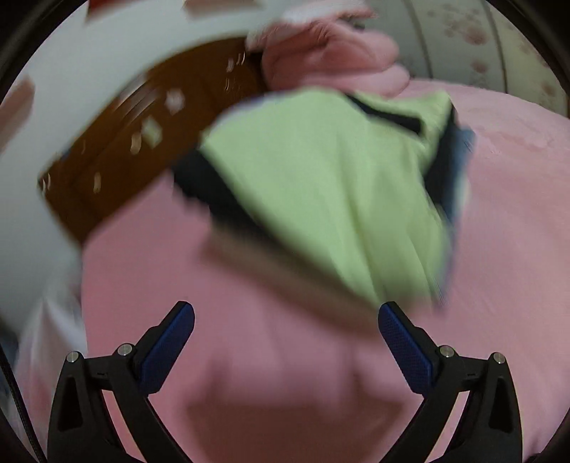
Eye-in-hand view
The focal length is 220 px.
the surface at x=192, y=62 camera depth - 617 mm
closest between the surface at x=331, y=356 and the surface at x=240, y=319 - The surface at x=331, y=356
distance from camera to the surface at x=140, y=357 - 62 mm
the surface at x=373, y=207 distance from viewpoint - 106 mm
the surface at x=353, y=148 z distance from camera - 154 mm
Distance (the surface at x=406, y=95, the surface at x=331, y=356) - 992 mm
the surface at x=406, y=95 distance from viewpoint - 671 mm
